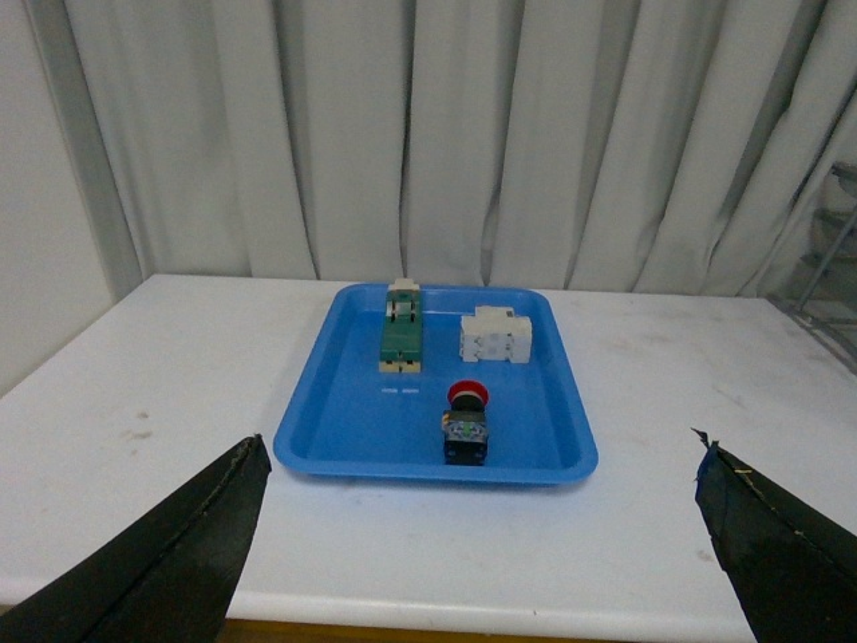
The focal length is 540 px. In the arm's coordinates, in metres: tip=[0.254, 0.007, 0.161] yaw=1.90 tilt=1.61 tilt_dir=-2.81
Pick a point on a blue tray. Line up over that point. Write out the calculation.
Blue tray: pixel (350, 429)
Going straight down, the gripper lands: below the image
Offset right in the image ≈ -0.075 m
Offset up in the image ≈ 0.310 m
Image right, in the arm's axes = (cos(yaw), sin(yaw)) = (cos(1.90), sin(1.90)) = (-0.323, 0.946)
Image up, in the arm's axes = (-sin(yaw), cos(yaw)) = (-0.946, -0.323)
Move = offset right × image right + offset up × image up = -0.075 × (-0.323, 0.946) + 0.310 × (-0.946, -0.323) = (-0.269, -0.171) m
Target = tip + move = (0.254, 0.007) + (-0.269, -0.171) = (-0.015, -0.164) m
Length of the move = √((-0.269)² + (-0.171)²) = 0.319 m
Lined up before moving (within 0.02 m)? 0.319 ≥ 0.02, so no
